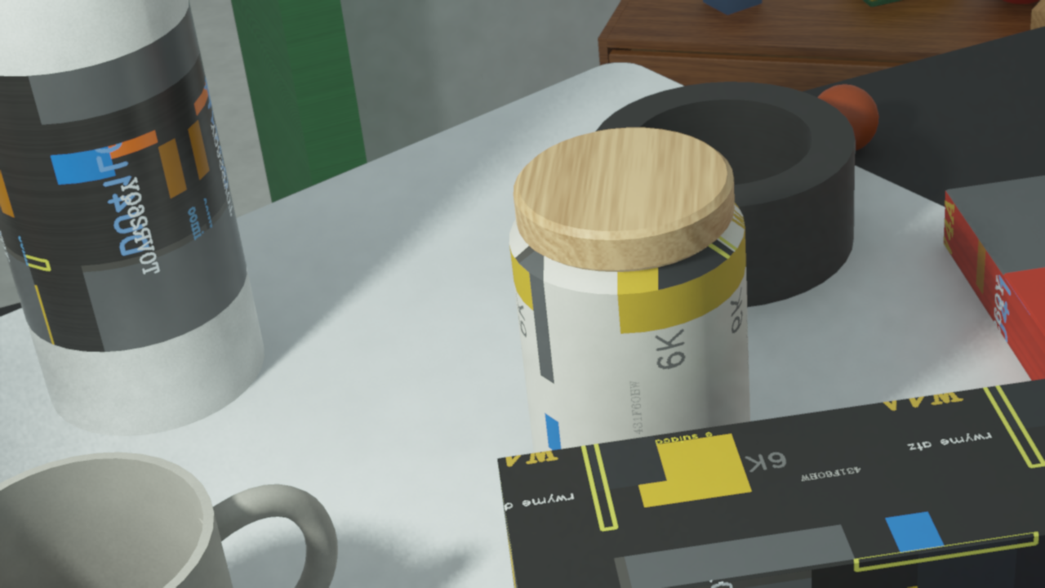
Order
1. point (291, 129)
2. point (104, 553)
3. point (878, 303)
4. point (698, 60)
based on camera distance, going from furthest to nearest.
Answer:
point (291, 129), point (698, 60), point (878, 303), point (104, 553)

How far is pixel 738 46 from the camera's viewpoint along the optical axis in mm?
1716

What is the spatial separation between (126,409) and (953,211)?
0.341 meters

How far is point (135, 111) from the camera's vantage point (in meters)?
0.600

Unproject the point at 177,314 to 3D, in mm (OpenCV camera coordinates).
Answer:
(-130, 8, 644)

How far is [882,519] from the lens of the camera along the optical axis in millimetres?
478

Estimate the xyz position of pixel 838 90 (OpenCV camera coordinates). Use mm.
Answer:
(144, -93, 785)

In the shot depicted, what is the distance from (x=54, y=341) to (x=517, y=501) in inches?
9.29

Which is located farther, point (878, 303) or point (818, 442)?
point (878, 303)

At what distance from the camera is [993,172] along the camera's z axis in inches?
30.37

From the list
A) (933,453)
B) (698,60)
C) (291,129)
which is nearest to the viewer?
(933,453)

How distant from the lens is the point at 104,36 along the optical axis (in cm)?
58.1

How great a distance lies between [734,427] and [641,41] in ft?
4.142

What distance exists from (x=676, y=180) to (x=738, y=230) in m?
0.027

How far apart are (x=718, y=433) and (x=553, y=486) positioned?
0.177 ft

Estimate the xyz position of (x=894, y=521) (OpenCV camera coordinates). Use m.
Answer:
(0.104, 0.063, 0.477)

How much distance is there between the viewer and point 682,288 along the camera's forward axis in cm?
53.8

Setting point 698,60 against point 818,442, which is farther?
point 698,60

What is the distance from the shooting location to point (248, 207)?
2653 mm

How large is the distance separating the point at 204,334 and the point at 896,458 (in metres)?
0.281

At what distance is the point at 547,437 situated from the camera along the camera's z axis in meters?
0.587

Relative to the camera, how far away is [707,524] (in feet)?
1.586
